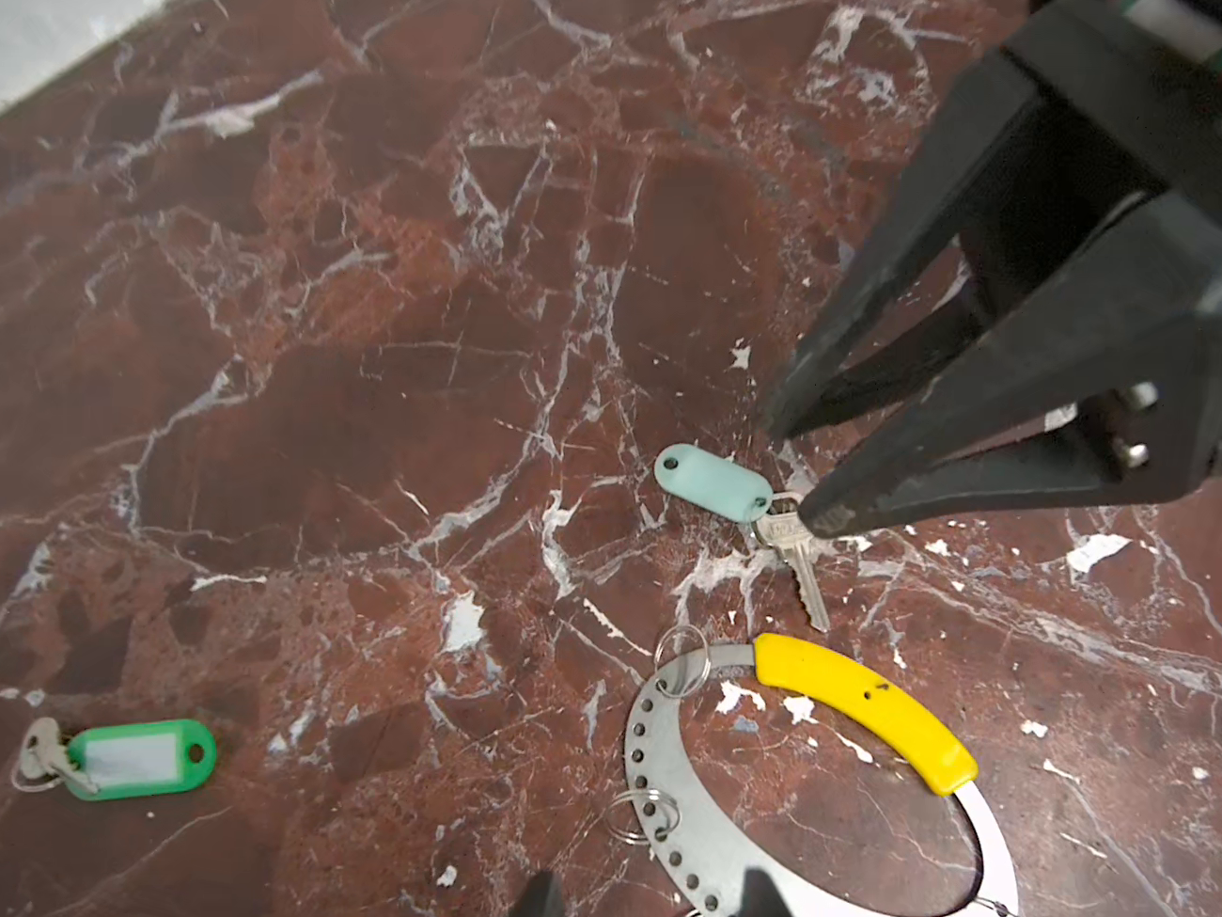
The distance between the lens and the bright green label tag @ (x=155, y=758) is 21 cm.
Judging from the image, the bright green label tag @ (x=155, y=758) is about 4 cm long.
